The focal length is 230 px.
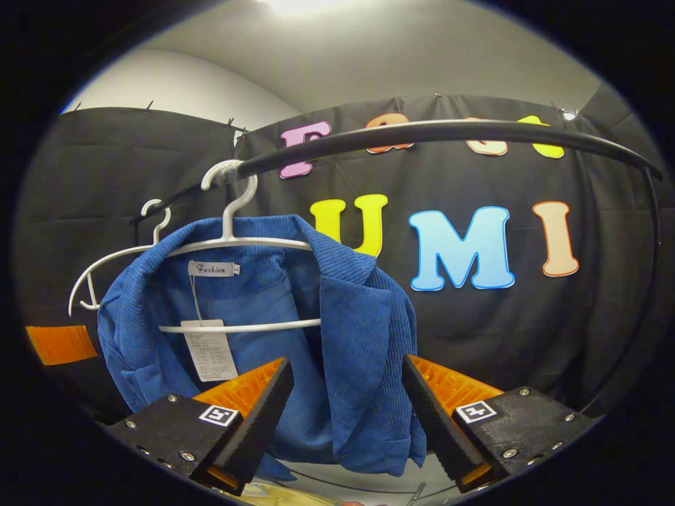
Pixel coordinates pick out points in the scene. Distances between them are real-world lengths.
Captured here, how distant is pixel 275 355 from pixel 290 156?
0.227 meters

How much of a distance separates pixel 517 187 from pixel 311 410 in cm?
97.6

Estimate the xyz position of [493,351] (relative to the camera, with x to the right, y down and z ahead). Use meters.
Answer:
(0.559, 0.402, 0.594)

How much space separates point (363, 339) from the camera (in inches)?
7.86

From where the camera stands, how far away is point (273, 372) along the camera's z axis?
11.9 centimetres

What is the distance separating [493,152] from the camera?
667mm

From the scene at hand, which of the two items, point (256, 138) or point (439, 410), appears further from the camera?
point (256, 138)

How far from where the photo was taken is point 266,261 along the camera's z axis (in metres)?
0.225

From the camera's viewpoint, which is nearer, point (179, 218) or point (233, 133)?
point (179, 218)

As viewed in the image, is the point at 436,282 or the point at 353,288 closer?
the point at 353,288

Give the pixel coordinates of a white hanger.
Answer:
(232, 242)

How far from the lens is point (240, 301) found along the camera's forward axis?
0.712ft

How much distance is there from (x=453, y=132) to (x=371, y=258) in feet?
0.536

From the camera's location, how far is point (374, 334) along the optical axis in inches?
8.01

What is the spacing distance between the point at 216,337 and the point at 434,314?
0.695 m

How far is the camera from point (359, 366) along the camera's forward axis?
19.6 centimetres

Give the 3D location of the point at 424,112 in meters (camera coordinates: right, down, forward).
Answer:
(0.390, -0.739, 0.791)

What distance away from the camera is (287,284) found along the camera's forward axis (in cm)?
23.2
